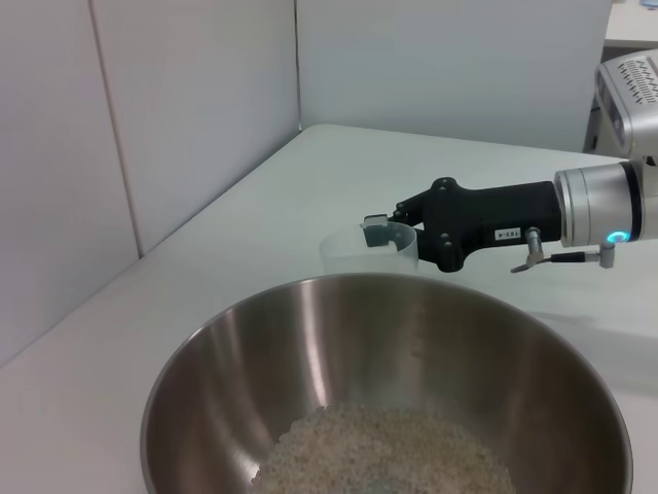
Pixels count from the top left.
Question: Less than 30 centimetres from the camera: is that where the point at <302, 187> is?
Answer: No.

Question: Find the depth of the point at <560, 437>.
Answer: 33.5 centimetres.

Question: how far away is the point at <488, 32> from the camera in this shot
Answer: 78.5 centimetres.

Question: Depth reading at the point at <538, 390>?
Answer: 35.4 centimetres.

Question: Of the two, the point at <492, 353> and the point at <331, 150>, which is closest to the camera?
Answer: The point at <492, 353>.

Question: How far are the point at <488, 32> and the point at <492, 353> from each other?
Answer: 53.4 centimetres.

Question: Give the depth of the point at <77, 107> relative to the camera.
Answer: 47.9 centimetres.

